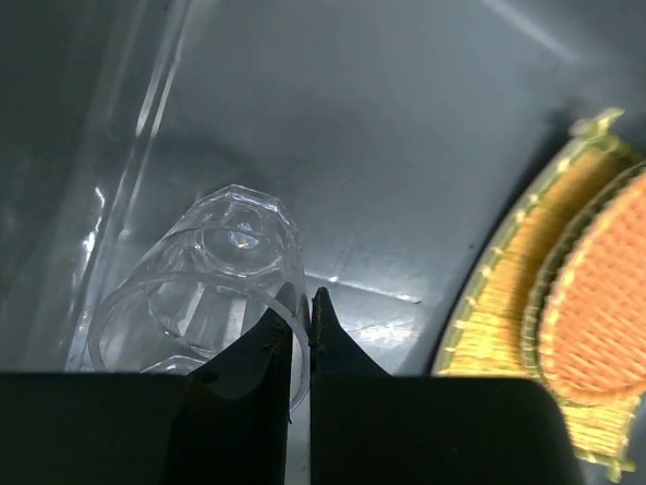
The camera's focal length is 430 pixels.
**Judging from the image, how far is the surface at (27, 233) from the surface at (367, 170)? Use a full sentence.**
The surface at (27, 233) and the surface at (367, 170) are 0.141 m apart.

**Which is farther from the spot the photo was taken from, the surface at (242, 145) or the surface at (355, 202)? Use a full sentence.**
In this photo, of the surface at (242, 145) and the surface at (355, 202), the more distant one is the surface at (355, 202).

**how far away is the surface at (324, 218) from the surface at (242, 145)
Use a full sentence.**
The real-world distance between the surface at (242, 145) and the surface at (324, 218) is approximately 0.051 m.

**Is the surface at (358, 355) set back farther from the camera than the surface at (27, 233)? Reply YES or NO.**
NO

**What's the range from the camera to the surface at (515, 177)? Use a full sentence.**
Looking through the camera, the surface at (515, 177) is about 0.227 m away.

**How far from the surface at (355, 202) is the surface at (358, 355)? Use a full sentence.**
distance from the surface at (358, 355) to the surface at (355, 202) is roughly 0.125 m

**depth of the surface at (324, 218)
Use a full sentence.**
The camera sees the surface at (324, 218) at a depth of 0.201 m.

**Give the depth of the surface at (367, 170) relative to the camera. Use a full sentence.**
The z-distance from the camera to the surface at (367, 170) is 0.199 m.

